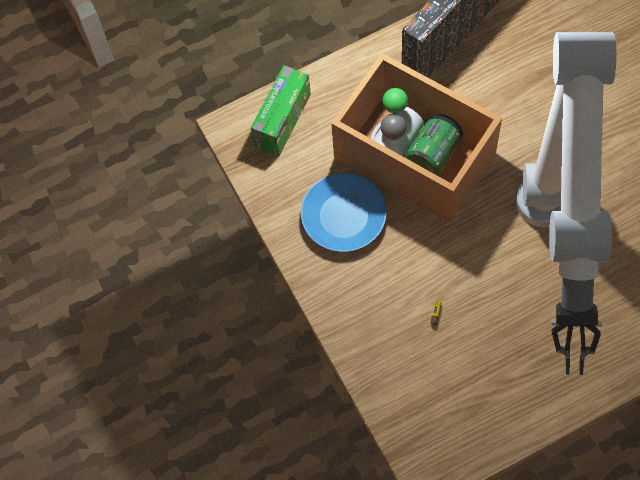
The distance separating the ball near (393, 126) and the point at (556, 174) is roughly 0.37 meters.
The distance separating the plate near (343, 212) and the box near (281, 110) is roughly 0.26 meters.
The distance separating the point at (334, 194) and the point at (470, 113) is roughly 0.35 meters.
The distance separating the point at (370, 249) and the point at (368, 193) is roughly 0.13 meters.
The distance separating the point at (360, 201) and the point at (613, 108) is roughly 0.61 meters.
The estimated depth of the plate near (343, 212) from the camera is 3.05 meters.
The estimated depth of the point at (368, 193) from the camera is 3.06 meters.
The distance between the lens and the box near (281, 110) is 3.05 meters.
